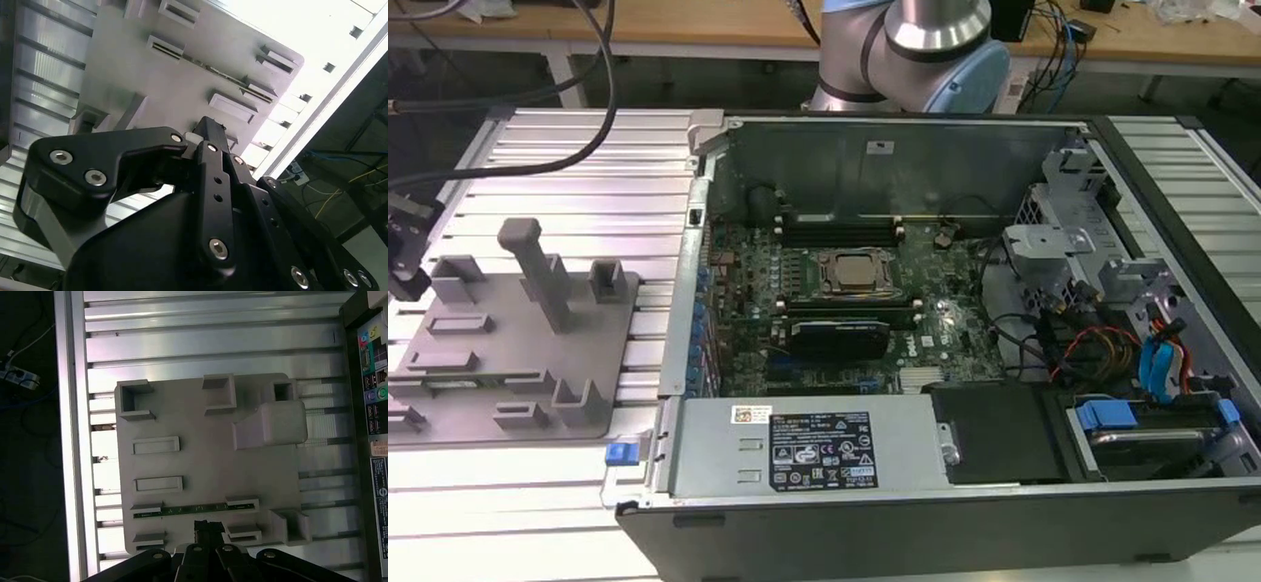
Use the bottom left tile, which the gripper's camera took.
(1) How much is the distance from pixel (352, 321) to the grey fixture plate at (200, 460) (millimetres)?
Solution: 243
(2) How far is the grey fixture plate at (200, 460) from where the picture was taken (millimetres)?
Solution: 291
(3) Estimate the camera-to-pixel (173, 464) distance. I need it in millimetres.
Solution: 290
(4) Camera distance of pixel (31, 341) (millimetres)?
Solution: 1128
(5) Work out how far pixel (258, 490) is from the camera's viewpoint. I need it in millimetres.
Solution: 293
